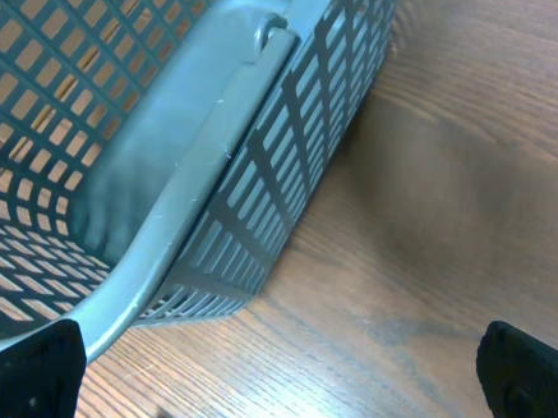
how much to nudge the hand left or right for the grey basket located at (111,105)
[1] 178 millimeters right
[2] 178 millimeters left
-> [2]
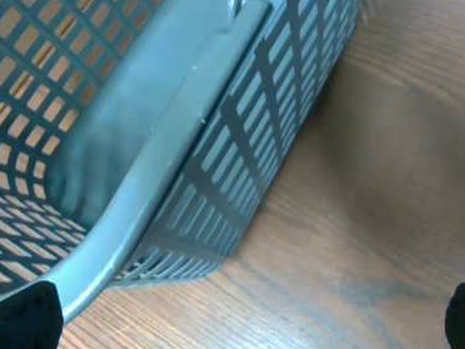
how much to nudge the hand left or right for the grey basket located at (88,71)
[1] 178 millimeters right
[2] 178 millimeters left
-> [2]
